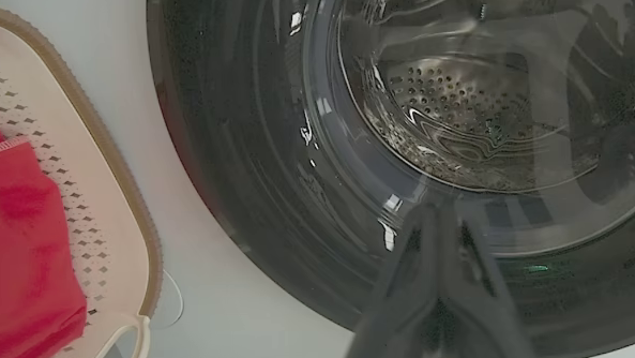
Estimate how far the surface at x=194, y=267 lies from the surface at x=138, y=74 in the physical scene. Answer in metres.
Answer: roughly 0.182m
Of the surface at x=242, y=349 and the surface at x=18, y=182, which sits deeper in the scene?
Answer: Probably the surface at x=242, y=349.
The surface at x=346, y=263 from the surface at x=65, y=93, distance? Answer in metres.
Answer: approx 0.238m
